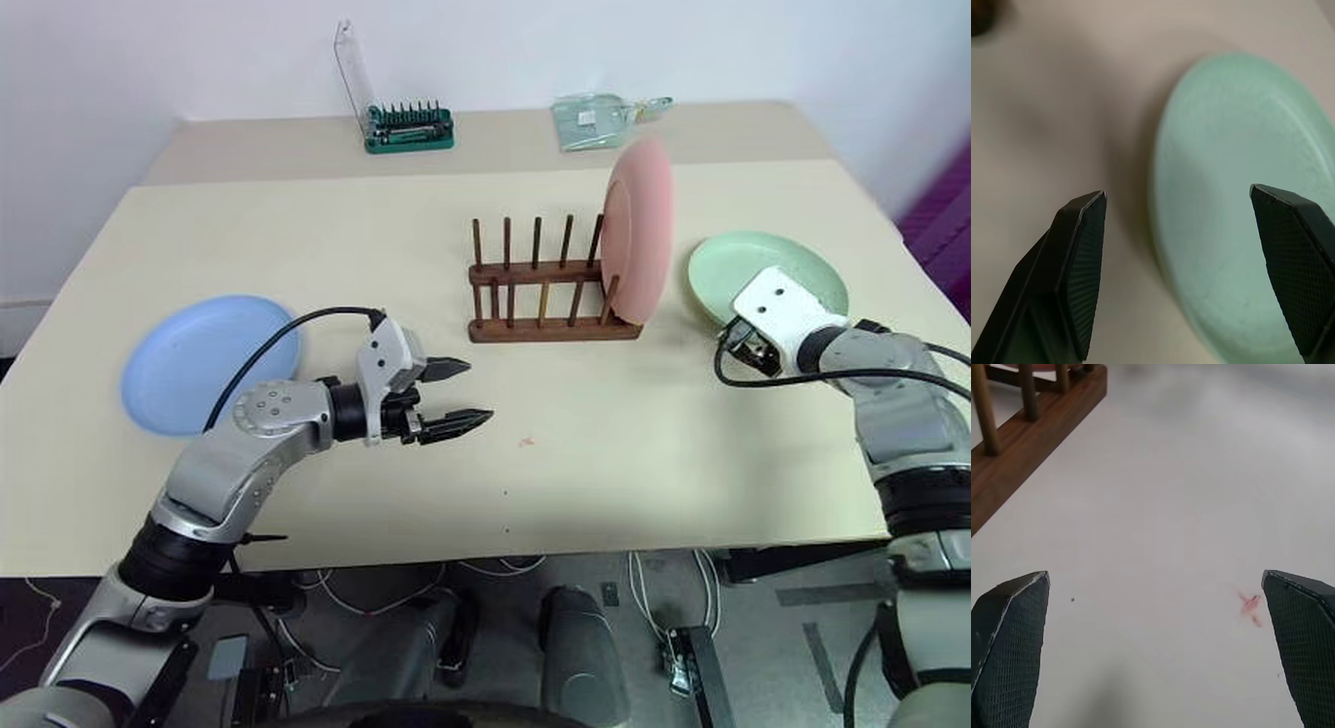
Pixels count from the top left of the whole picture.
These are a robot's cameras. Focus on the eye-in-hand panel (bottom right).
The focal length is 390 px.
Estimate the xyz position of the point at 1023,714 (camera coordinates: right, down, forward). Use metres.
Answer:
(-0.026, 0.035, 0.076)

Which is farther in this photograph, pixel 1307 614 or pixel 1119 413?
pixel 1119 413

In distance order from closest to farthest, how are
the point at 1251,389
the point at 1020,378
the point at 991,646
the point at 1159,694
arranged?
the point at 991,646, the point at 1159,694, the point at 1020,378, the point at 1251,389

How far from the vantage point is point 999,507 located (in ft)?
0.628

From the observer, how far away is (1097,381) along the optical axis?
26.0 cm

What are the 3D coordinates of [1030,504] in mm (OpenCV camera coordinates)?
(-64, -22, 195)

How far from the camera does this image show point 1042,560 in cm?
17.1

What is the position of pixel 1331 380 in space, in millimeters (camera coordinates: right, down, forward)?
(142, -133, 319)

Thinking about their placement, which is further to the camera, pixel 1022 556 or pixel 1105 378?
pixel 1105 378

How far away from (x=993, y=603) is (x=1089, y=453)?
17.0 cm

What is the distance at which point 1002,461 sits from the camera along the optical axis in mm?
190

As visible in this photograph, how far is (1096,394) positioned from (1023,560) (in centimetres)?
14.7

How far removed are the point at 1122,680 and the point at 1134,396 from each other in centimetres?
21.2

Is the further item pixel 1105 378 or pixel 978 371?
pixel 1105 378

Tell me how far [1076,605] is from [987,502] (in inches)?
2.86

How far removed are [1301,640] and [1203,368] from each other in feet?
0.932

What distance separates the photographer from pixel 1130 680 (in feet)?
0.441

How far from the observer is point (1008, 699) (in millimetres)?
68

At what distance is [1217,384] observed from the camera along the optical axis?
29.9cm

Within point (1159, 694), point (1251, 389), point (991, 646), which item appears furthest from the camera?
point (1251, 389)

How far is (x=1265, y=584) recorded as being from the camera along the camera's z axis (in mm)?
105

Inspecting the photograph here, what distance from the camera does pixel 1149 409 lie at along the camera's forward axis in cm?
26.9

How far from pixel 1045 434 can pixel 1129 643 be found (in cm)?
13.5
